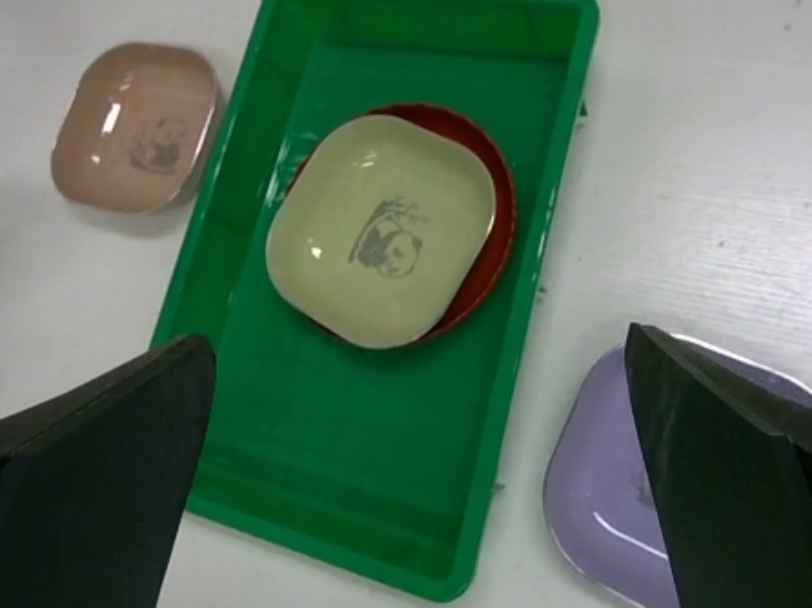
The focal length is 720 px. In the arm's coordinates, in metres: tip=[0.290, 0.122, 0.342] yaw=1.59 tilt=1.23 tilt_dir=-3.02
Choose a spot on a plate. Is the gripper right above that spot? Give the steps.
Plate: at (381, 224)
Going straight down, the gripper lands at: (587, 450)
Error right in the picture ≈ -0.128 m
Error up in the picture ≈ 0.153 m
Picture right, in the arm's axes = (cos(yaw), sin(yaw)) = (cos(1.59), sin(1.59)) = (-0.019, 1.000)
Picture up, in the arm's axes = (-sin(yaw), cos(yaw)) = (-1.000, -0.019)
Move = error right * picture right + error up * picture up = -0.128 * (-0.019, 1.000) + 0.153 * (-1.000, -0.019) = (-0.151, -0.131) m
Goal = tip + move = (0.290, 0.122) + (-0.151, -0.131) = (0.139, -0.009) m
Length of the move = sqrt((-0.151)^2 + (-0.131)^2) = 0.200 m
Lined up (within 0.02 m)? 0.200 >= 0.02, so no
